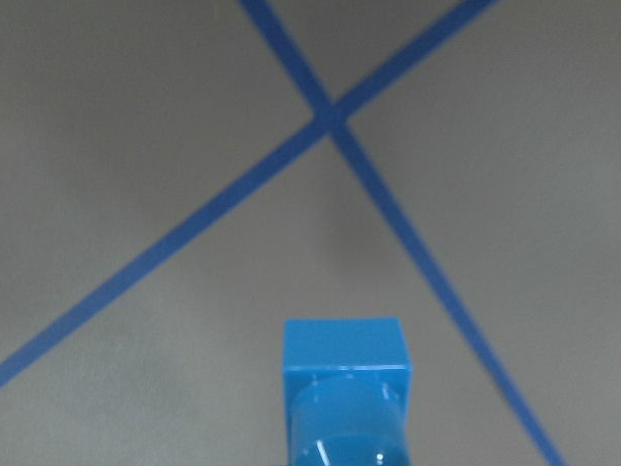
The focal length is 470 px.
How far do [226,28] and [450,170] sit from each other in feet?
0.419

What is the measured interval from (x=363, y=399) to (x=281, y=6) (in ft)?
0.555

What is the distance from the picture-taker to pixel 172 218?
0.767 ft

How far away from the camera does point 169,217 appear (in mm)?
233

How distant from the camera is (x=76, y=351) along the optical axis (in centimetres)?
25.0

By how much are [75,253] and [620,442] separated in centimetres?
36.1

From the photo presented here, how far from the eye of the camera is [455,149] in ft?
0.789

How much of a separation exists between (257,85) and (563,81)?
5.93 inches

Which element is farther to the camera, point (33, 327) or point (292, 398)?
point (33, 327)

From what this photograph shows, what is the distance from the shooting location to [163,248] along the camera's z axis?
23.8cm

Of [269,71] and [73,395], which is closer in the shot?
[269,71]

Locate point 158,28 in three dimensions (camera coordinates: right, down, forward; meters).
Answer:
(-0.066, -0.089, 0.206)

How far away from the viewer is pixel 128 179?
225mm

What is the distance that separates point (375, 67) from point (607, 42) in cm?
11.6

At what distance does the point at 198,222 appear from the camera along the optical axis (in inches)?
9.30

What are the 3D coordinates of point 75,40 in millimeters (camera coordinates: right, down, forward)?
(-101, -83, 203)

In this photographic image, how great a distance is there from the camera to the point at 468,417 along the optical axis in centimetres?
29.7

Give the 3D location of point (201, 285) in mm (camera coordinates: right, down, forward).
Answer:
(-57, 27, 247)

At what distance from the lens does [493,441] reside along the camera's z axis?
30.5 cm

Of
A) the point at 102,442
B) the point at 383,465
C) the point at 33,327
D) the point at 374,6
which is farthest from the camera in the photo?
the point at 102,442

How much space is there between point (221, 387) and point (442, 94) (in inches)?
7.75

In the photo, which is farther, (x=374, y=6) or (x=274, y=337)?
(x=274, y=337)

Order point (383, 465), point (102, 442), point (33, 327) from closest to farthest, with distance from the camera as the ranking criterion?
point (383, 465)
point (33, 327)
point (102, 442)
